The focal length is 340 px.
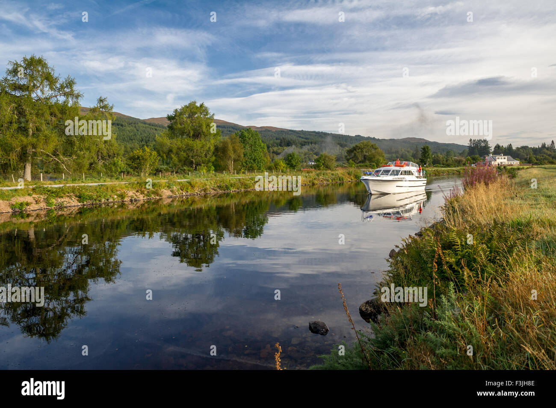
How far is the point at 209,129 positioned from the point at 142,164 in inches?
898

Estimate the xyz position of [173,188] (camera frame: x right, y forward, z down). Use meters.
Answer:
(-12.37, 40.44, -1.85)

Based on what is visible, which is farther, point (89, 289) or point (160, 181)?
point (160, 181)

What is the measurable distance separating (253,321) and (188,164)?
59.0m

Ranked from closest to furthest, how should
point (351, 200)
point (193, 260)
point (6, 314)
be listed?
1. point (6, 314)
2. point (193, 260)
3. point (351, 200)

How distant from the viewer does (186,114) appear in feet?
217

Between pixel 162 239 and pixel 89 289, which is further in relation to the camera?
pixel 162 239

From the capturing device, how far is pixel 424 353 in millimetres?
4281

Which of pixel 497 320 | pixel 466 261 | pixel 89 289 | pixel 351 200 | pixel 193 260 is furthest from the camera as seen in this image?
pixel 351 200

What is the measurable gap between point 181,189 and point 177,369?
37.0 meters

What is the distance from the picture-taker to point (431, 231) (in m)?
8.11

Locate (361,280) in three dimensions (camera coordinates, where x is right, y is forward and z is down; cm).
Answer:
(262, 1073, 240)

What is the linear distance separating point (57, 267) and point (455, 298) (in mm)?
12614

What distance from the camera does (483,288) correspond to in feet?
17.5

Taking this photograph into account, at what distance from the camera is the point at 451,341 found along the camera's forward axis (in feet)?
14.2

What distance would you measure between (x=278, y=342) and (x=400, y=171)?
36819mm

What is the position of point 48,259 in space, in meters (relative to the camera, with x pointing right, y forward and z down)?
(-8.79, 13.09, 2.14)

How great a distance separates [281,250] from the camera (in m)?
14.9

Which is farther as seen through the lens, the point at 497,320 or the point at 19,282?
the point at 19,282

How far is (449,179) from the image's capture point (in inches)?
2731

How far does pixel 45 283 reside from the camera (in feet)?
34.4

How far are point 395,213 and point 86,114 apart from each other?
45.8 metres

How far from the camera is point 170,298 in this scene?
376 inches
